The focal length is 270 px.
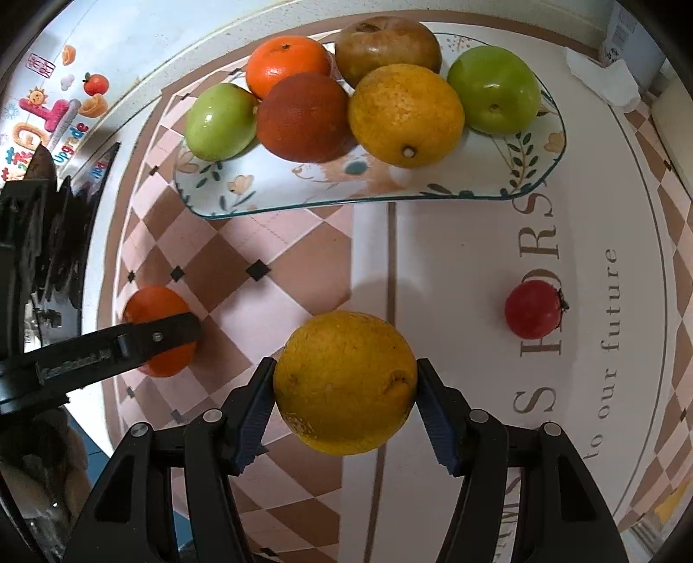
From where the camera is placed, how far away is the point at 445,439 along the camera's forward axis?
67 mm

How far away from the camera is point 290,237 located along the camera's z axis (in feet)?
0.53

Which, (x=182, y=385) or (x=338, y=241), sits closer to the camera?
(x=338, y=241)

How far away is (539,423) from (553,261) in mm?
94

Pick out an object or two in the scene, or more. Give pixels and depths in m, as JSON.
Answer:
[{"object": "yellow citrus fruit", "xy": [342, 364], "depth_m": 0.083}, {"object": "floral plate", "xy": [303, 191], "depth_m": 0.143}, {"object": "small red fruit", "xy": [534, 309], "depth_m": 0.101}]

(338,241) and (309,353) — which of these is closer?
(309,353)

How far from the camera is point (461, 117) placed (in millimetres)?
96

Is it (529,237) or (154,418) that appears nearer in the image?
(529,237)

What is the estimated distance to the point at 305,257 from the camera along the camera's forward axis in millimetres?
157

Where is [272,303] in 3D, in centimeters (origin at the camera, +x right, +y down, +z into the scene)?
(-4.4, 0.6, 15.9)

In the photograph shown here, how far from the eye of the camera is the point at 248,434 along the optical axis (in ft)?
0.23

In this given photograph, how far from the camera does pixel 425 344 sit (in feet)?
0.44

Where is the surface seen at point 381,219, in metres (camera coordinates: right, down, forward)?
(0.021, -0.042, 0.147)

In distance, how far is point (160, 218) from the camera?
20.1 cm

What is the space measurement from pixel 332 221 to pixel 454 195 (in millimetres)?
73

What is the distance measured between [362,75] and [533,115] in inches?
3.84

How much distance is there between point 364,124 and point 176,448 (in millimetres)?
144

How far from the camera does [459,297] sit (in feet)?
0.43
